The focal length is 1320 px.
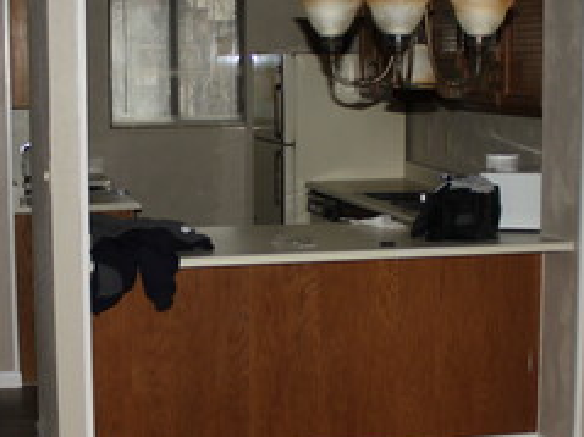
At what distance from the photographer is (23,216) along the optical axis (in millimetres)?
6325

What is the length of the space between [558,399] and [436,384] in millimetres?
478

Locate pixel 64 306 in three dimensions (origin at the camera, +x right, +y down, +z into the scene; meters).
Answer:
(-0.80, 0.31, 4.58)

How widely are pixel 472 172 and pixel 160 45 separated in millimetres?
2333

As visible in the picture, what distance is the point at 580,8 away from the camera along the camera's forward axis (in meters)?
4.94

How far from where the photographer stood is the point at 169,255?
193 inches

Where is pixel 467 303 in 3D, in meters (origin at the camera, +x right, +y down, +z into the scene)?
(0.70, 0.34, 5.28)

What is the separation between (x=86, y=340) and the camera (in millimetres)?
4618

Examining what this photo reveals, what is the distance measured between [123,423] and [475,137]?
260cm

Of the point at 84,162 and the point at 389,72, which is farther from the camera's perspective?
the point at 84,162

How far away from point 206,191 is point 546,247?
3.40m

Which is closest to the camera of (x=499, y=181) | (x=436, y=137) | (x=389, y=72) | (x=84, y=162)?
(x=389, y=72)

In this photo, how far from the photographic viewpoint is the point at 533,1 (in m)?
5.34

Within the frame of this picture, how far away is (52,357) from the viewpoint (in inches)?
189

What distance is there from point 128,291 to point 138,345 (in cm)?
22

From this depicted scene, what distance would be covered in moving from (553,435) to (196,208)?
11.3 ft

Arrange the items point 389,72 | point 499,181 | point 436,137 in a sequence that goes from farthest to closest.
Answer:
point 436,137 → point 499,181 → point 389,72

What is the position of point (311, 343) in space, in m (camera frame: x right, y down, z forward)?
(0.08, 0.49, 5.17)

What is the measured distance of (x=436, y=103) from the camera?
712 centimetres

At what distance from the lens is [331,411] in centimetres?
521

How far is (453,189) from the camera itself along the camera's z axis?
17.4ft

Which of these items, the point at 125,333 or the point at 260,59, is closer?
the point at 125,333

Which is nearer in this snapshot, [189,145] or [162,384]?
[162,384]
